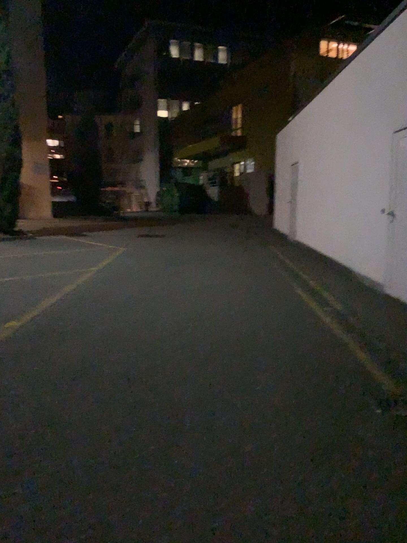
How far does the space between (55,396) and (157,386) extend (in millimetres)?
694

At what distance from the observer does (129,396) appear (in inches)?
119

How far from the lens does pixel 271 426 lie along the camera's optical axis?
2.74 meters

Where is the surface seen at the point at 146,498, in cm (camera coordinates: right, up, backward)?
(-26, -107, -205)

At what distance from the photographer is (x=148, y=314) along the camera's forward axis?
4980 millimetres

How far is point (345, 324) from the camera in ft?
15.4

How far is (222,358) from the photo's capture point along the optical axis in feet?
12.4

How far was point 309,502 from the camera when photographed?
2.05m

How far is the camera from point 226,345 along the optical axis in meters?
4.09

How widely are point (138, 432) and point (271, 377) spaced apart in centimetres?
125

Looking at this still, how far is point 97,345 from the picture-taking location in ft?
13.1

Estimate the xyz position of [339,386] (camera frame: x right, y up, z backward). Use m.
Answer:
(1.02, -0.90, -3.32)

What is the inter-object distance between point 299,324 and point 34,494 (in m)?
3.26

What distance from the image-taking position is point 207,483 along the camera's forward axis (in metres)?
2.17

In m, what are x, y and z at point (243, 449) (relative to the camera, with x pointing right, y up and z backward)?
(0.23, -1.01, -2.46)

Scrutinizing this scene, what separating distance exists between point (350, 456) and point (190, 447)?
34.1 inches

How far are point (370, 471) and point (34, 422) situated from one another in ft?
6.31
